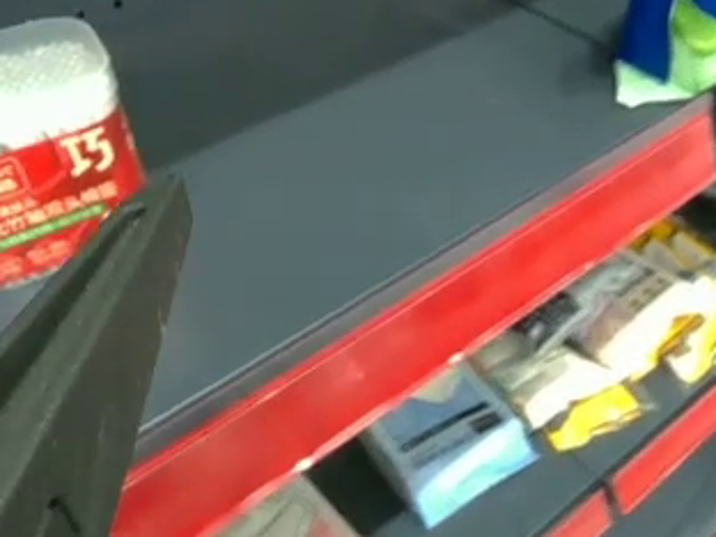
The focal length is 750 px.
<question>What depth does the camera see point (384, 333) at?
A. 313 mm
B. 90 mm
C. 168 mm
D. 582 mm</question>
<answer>A.</answer>
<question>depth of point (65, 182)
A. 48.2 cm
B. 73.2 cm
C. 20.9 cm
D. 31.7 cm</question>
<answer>D.</answer>
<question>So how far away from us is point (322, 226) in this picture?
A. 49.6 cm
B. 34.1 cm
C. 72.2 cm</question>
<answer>B.</answer>
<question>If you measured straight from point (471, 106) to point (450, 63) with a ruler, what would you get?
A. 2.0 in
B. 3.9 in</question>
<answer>A.</answer>
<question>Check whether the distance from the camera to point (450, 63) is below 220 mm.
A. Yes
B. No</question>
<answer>B.</answer>
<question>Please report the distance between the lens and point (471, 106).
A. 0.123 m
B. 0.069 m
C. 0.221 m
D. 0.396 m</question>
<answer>D.</answer>
